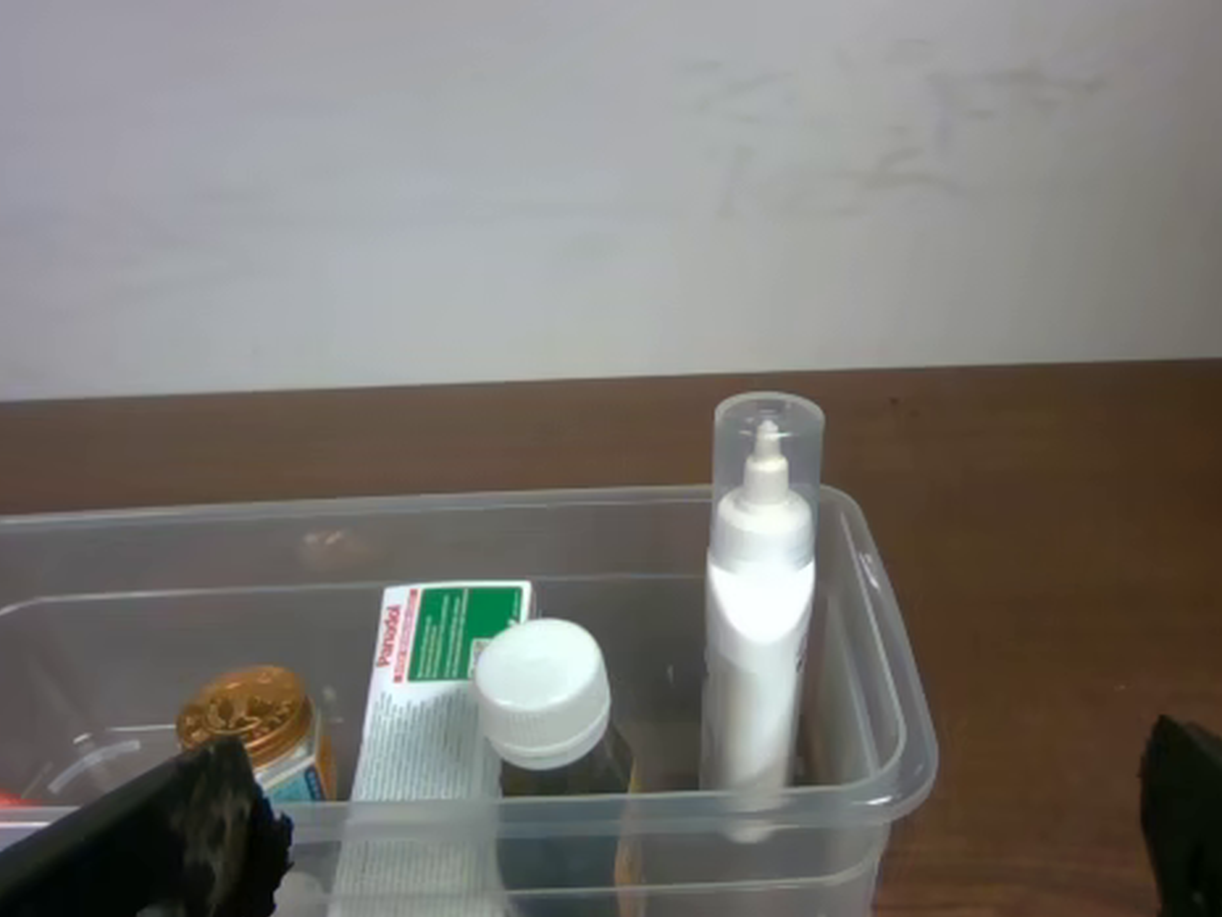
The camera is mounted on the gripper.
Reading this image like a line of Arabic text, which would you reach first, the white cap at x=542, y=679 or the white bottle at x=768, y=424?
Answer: the white bottle
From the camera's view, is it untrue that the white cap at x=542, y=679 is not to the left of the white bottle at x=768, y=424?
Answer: yes
